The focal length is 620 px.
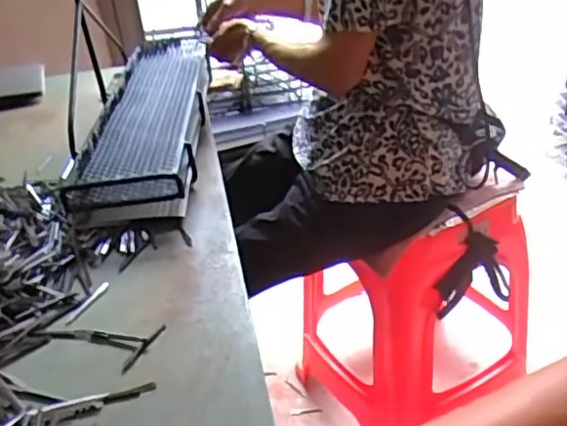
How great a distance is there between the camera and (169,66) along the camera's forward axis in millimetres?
1194

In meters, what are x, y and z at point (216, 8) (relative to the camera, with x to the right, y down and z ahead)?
(-0.128, -0.391, 1.193)

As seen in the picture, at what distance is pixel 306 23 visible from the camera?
121.3 centimetres

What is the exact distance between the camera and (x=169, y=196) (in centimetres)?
79.3

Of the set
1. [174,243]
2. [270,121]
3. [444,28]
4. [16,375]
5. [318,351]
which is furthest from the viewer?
[270,121]

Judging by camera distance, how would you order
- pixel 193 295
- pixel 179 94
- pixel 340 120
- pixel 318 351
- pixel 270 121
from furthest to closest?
1. pixel 270 121
2. pixel 318 351
3. pixel 179 94
4. pixel 340 120
5. pixel 193 295

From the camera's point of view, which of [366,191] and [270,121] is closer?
[366,191]

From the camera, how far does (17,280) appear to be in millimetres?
684

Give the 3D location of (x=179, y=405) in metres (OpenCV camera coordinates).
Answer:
(-0.088, 0.163, 0.528)

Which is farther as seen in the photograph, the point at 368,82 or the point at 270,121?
the point at 270,121

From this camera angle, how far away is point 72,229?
78.6 cm

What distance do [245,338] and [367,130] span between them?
1.370 ft

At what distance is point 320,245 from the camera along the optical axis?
931mm

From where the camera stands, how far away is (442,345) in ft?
4.70

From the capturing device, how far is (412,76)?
2.827ft

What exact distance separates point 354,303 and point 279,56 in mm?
642

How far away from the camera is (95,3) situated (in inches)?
86.87

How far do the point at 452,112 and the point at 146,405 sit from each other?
1.953 feet

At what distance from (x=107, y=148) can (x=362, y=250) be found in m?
0.40

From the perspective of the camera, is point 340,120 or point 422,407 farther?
point 422,407

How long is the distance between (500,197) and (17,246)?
739 mm

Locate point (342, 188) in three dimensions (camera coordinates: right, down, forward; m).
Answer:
(0.087, -0.037, 0.918)

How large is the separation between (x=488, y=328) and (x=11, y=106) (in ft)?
3.59
